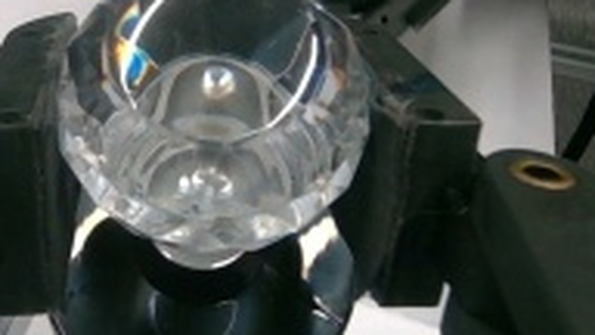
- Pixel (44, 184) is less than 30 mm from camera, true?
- No.
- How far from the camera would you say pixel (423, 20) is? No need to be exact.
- Approx. 26 cm.
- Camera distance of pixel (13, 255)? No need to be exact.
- Approx. 8 cm.
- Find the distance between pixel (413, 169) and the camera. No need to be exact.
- Approx. 9 cm.
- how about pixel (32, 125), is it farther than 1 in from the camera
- Yes.
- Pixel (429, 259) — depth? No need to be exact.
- Approx. 9 cm.
